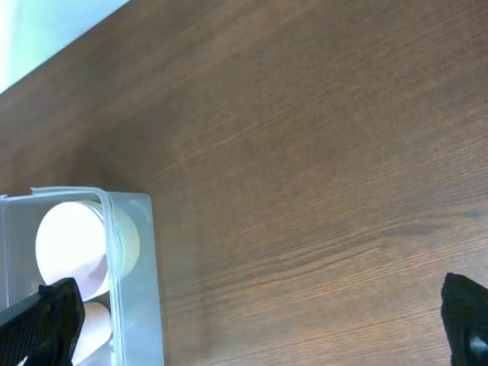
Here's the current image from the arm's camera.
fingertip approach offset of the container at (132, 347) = 0.212 meters.
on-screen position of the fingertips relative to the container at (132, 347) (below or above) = Above.
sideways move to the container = 0.140 meters to the left.
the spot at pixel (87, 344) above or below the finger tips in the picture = Below.
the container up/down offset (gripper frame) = 0.288 meters down.
